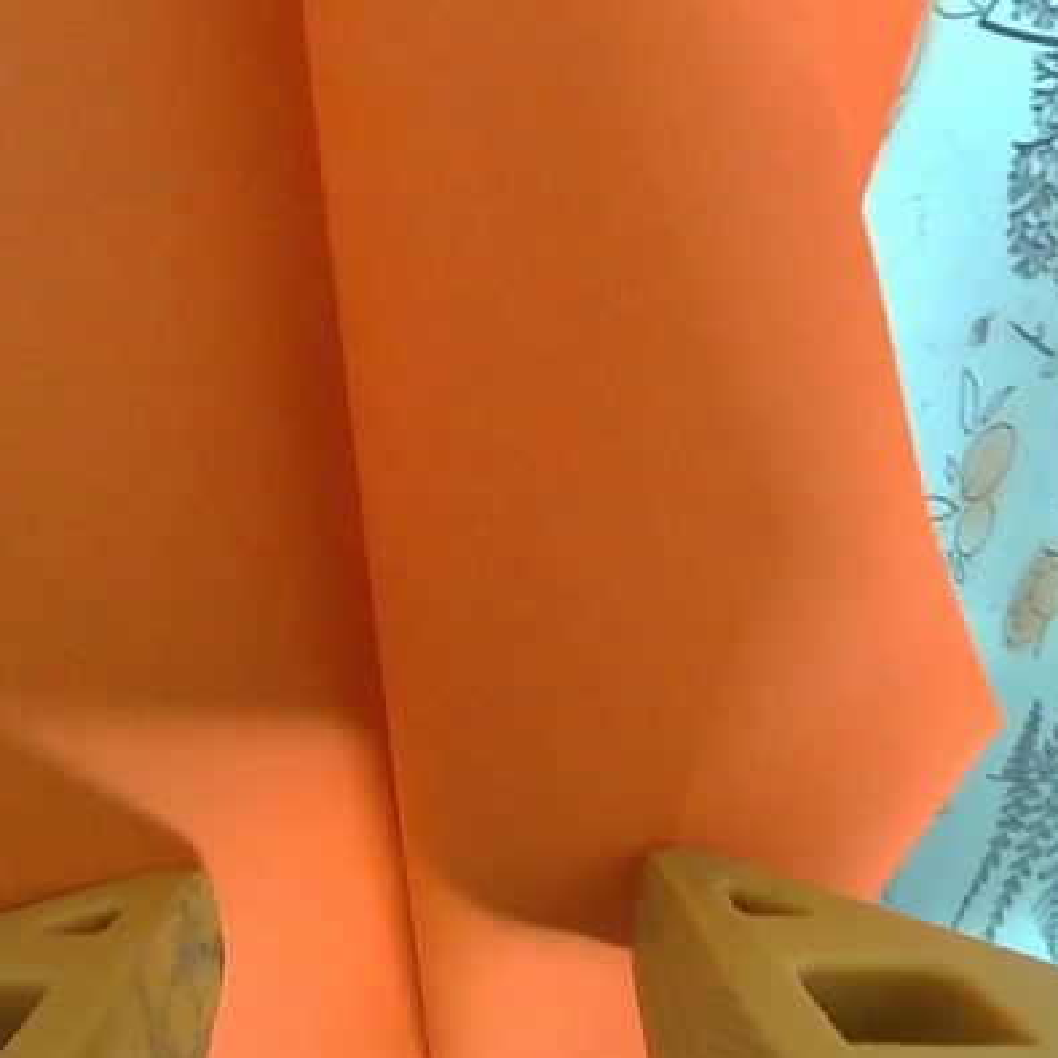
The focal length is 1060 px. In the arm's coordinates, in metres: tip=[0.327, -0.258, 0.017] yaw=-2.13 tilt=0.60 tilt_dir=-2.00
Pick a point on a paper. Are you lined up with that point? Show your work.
Paper: at (60, 408)
Going straight down, the gripper lands at: (379, 869)
Offset right in the image ≈ -0.022 m
Offset up in the image ≈ 0.048 m
Image right, in the arm's axes = (cos(yaw), sin(yaw)) = (cos(-2.13), sin(-2.13)) = (-0.531, -0.848)
Image up, in the arm's axes = (-sin(yaw), cos(yaw)) = (0.848, -0.531)
Move = offset right × image right + offset up × image up = -0.022 × (-0.531, -0.848) + 0.048 × (0.848, -0.531) = (0.052, -0.007) m
Target = tip + move = (0.327, -0.258) + (0.052, -0.007) = (0.379, -0.265) m
Distance to move = √(0.052² + (-0.007)²) = 0.052 m
Lined up (within 0.02 m)? 0.052 ≥ 0.02, so no
